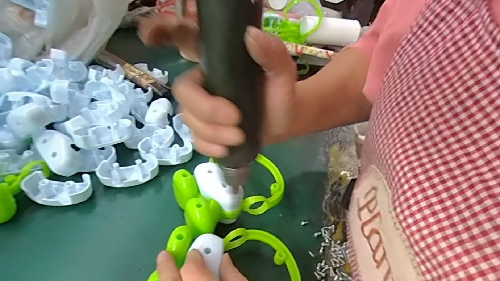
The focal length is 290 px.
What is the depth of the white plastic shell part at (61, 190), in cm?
31.8
